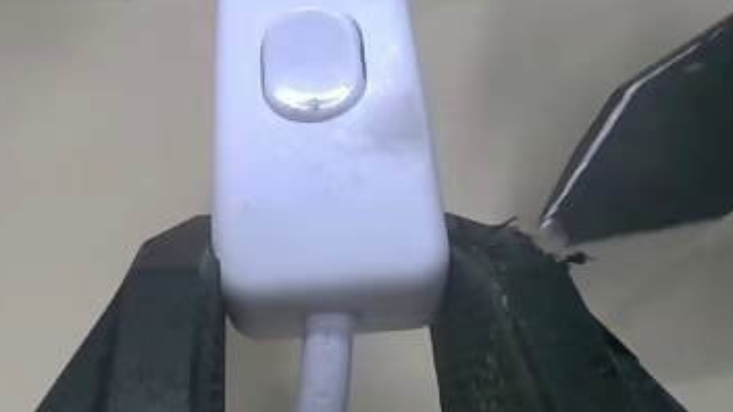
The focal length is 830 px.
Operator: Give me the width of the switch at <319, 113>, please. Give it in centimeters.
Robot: Best guess: 1 centimeter.
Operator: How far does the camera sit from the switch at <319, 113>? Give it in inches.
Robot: 3 inches from the camera.
